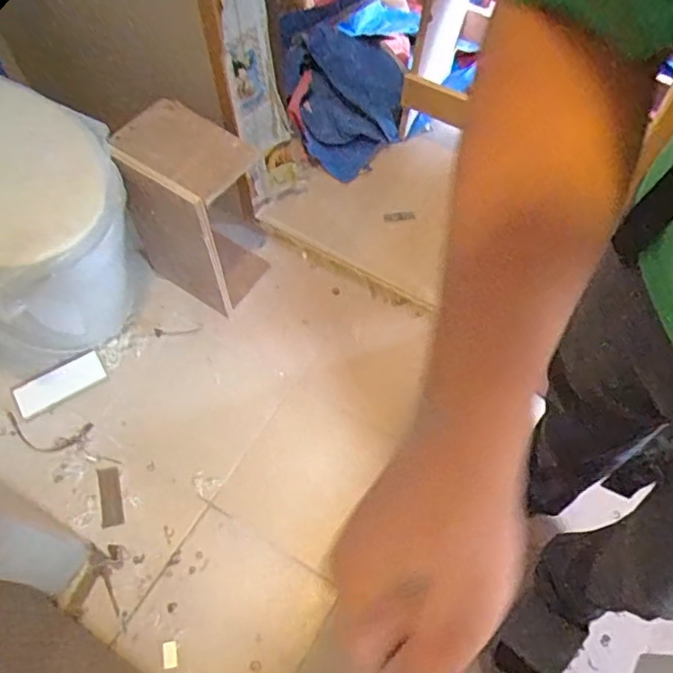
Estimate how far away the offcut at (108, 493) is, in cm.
113.2
